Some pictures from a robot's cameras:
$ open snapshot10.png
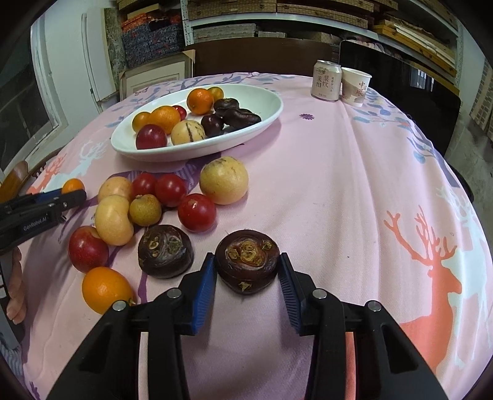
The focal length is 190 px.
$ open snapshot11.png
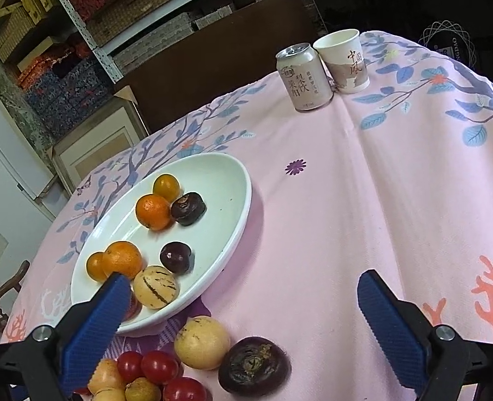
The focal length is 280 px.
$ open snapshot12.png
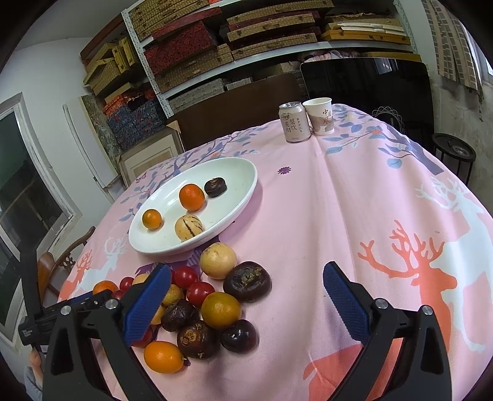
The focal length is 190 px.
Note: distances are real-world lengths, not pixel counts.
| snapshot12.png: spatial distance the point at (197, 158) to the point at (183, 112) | 773 mm. |
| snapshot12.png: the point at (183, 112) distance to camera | 1091 mm. |
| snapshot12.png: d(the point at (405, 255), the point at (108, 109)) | 1904 mm. |
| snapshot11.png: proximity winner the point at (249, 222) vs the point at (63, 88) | The point at (249, 222). |
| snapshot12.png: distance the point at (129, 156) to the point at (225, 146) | 1147 mm. |
